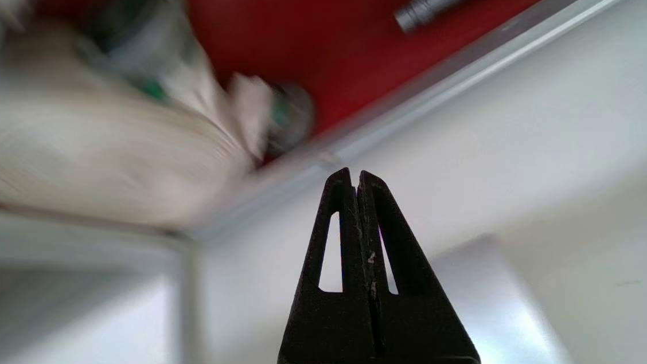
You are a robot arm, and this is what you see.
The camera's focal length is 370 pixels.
Depth reading at the spot at (121, 153)? No need to be exact.
=> 393 mm.
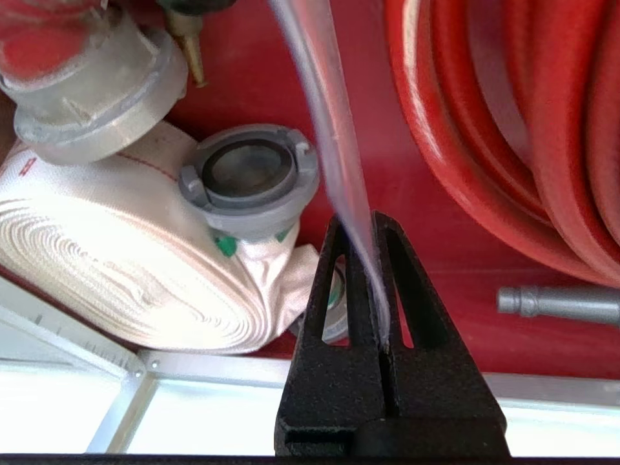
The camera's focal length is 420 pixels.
Depth reading at the spot at (535, 274)? No need to be exact.
=> 474 mm.
